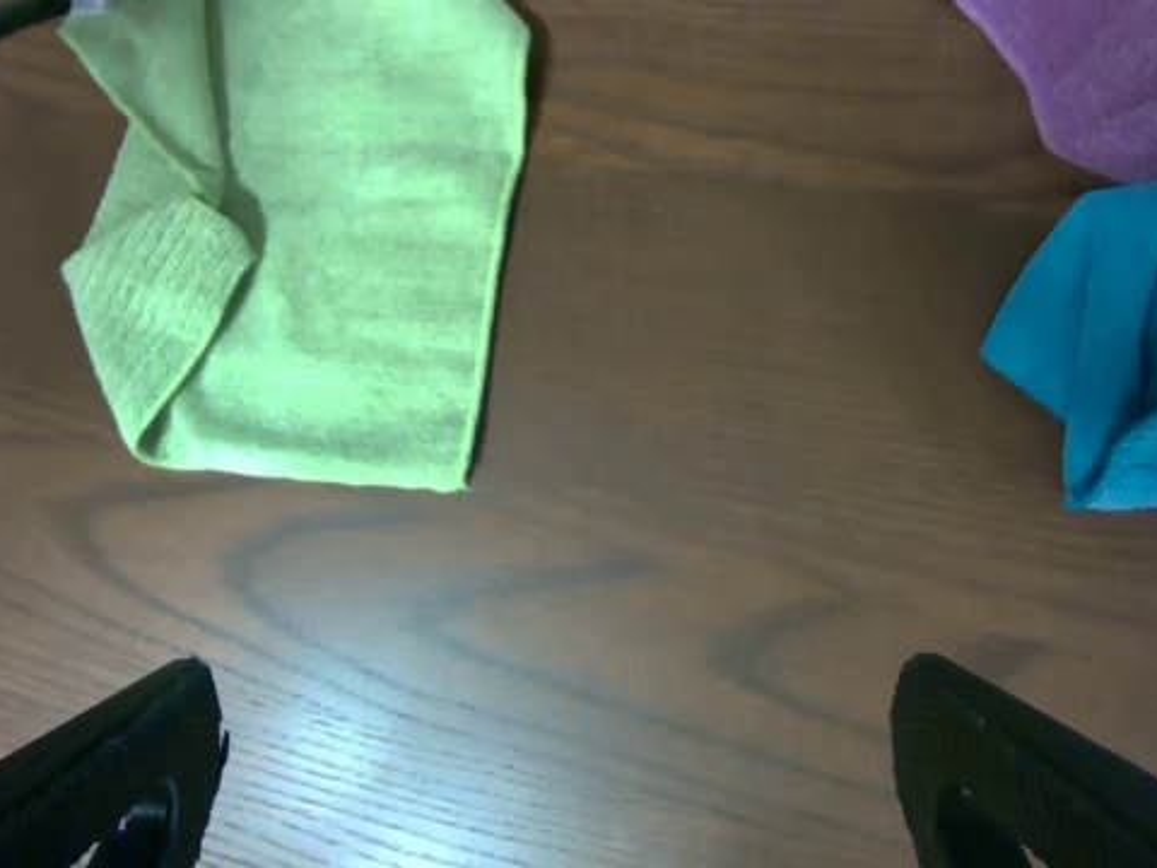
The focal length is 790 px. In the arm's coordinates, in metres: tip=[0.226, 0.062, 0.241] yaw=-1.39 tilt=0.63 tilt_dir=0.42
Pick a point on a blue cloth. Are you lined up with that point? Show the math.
Blue cloth: at (1155, 336)
Spot straight below the gripper: (647, 613)
Error right in the picture: about 0.189 m
Error up in the picture: about 0.103 m
Picture right, in the arm's axes = (cos(yaw), sin(yaw)) = (cos(-1.39), sin(-1.39)) = (0.180, -0.984)
Picture up, in the arm's axes = (-sin(yaw), cos(yaw)) = (0.984, 0.180)
Move = error right * picture right + error up * picture up = 0.189 * (0.180, -0.984) + 0.103 * (0.984, 0.180) = (0.135, -0.167) m
New position = tip + move = (0.226, 0.062) + (0.135, -0.167) = (0.361, -0.105) m
Length of the move = sqrt(0.135^2 + (-0.167)^2) = 0.215 m
Lined up (within 0.02 m)? 0.215 >= 0.02, so no
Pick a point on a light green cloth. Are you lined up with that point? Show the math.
Light green cloth: at (280, 276)
Spot straight below the gripper: (647, 613)
Error right in the picture: about -0.181 m
Error up in the picture: about 0.164 m
Picture right, in the arm's axes = (cos(yaw), sin(yaw)) = (cos(-1.39), sin(-1.39)) = (0.180, -0.984)
Picture up, in the arm's axes = (-sin(yaw), cos(yaw)) = (0.984, 0.180)
Move = error right * picture right + error up * picture up = -0.181 * (0.180, -0.984) + 0.164 * (0.984, 0.180) = (0.129, 0.208) m
New position = tip + move = (0.226, 0.062) + (0.129, 0.208) = (0.355, 0.270) m
Length of the move = sqrt(0.129^2 + 0.208^2) = 0.245 m
Lined up (within 0.02 m)? 0.245 >= 0.02, so no
